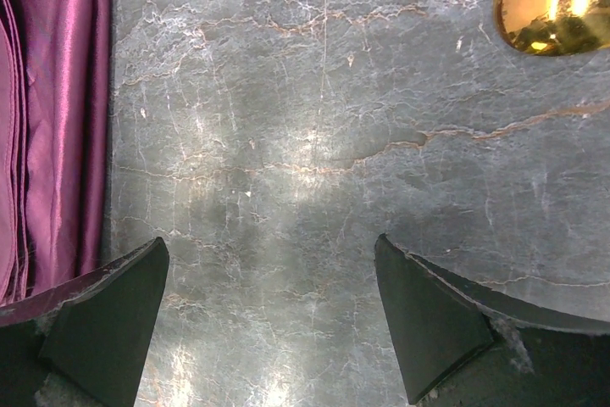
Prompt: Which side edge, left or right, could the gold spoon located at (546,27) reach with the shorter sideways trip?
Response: right

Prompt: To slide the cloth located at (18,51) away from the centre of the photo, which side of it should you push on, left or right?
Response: right

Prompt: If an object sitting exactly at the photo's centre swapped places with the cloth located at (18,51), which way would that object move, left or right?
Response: left

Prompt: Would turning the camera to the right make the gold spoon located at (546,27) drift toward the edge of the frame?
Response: no

